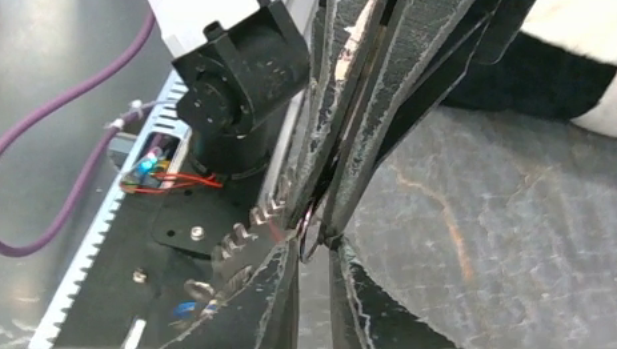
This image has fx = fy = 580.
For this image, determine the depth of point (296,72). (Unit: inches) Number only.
16.0

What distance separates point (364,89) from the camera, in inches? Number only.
5.5

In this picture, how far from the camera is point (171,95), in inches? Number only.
21.1

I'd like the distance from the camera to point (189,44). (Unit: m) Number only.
0.376

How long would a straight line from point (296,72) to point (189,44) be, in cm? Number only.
7.6

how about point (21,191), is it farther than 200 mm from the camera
yes

